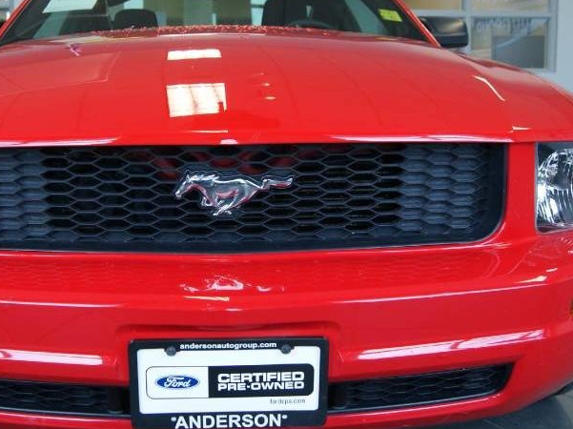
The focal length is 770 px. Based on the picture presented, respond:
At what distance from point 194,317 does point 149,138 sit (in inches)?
12.9

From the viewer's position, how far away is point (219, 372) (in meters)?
1.37

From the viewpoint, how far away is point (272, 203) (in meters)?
1.46

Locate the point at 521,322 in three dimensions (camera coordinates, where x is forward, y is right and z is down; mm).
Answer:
(1471, 432, 200)

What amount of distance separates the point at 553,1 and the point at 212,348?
921cm

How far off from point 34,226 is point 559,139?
105cm

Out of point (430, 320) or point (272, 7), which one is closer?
point (430, 320)

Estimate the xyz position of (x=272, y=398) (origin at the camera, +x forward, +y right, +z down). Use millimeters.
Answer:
(1395, -27, 331)

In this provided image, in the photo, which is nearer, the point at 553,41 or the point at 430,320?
the point at 430,320

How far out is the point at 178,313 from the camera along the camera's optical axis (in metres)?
1.31

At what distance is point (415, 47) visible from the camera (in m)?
2.12

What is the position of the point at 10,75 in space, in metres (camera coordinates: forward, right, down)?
(1.66, -0.62, -0.31)

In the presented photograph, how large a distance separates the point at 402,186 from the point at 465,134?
15 centimetres

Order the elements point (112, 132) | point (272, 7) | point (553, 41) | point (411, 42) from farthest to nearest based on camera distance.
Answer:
1. point (553, 41)
2. point (272, 7)
3. point (411, 42)
4. point (112, 132)

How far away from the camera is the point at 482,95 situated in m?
1.64

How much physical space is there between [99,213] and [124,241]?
0.24 ft

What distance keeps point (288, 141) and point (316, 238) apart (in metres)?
0.21

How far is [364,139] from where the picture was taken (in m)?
1.42

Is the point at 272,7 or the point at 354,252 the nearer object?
the point at 354,252

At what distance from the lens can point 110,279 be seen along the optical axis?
4.43 ft

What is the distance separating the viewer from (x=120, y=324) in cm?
132

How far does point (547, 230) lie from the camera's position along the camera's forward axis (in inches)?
63.3

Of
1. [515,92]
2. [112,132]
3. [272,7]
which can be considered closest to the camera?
[112,132]
